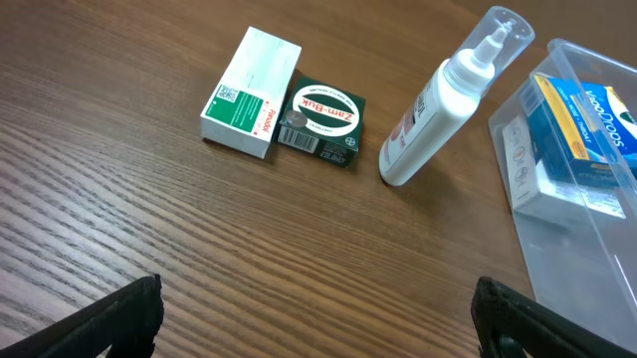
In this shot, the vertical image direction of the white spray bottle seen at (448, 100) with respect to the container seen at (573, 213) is up.
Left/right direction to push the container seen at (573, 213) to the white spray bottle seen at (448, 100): left.
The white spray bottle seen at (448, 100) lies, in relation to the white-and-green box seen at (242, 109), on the right side of it in the image.
